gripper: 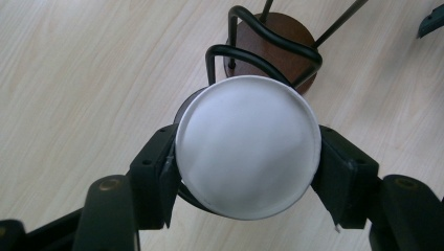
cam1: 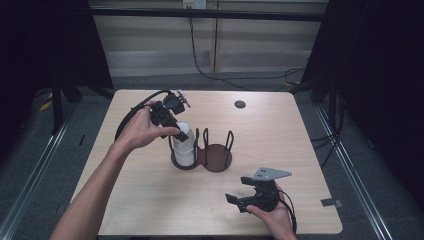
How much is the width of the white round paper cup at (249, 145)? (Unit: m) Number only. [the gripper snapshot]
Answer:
0.053
